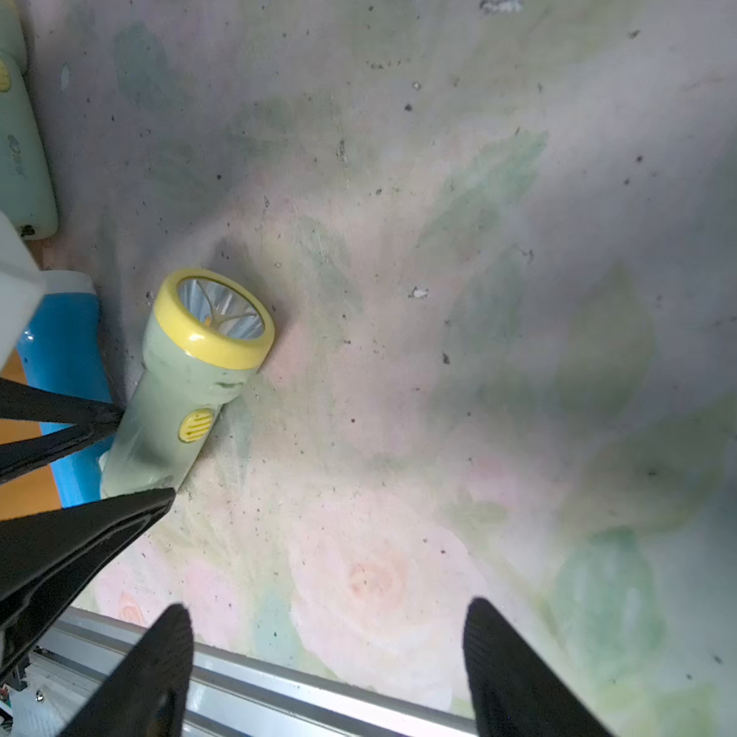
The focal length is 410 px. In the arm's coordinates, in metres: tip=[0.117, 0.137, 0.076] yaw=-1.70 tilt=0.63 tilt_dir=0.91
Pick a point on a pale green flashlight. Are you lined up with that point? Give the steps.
Pale green flashlight: at (200, 370)
Going straight down, the gripper lands at: (421, 500)
Gap right in the picture ~ -0.075 m
Gap up in the picture ~ 0.045 m
Picture right, in the arm's axes = (cos(yaw), sin(yaw)) = (cos(-1.70), sin(-1.70)) = (-0.129, -0.992)
Picture up, in the arm's axes = (-sin(yaw), cos(yaw)) = (0.992, -0.129)
Move = gap right * picture right + gap up * picture up = -0.075 * (-0.129, -0.992) + 0.045 * (0.992, -0.129) = (0.054, 0.069) m
Target = tip + move = (0.117, 0.137) + (0.054, 0.069) = (0.171, 0.206) m
Distance to move = sqrt(0.054**2 + 0.069**2) = 0.088 m
Lined up (within 0.02 m)? 0.088 >= 0.02, so no
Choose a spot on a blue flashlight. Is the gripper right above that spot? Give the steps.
Blue flashlight: at (68, 358)
Going straight down, the gripper lands at: (421, 500)
Gap right in the picture ~ -0.174 m
Gap up in the picture ~ 0.043 m
Picture right, in the arm's axes = (cos(yaw), sin(yaw)) = (cos(-1.70), sin(-1.70)) = (-0.129, -0.992)
Picture up, in the arm's axes = (-sin(yaw), cos(yaw)) = (0.992, -0.129)
Move = gap right * picture right + gap up * picture up = -0.174 * (-0.129, -0.992) + 0.043 * (0.992, -0.129) = (0.065, 0.167) m
Target = tip + move = (0.117, 0.137) + (0.065, 0.167) = (0.182, 0.304) m
Distance to move = sqrt(0.065**2 + 0.167**2) = 0.179 m
Lined up (within 0.02 m)? 0.179 >= 0.02, so no
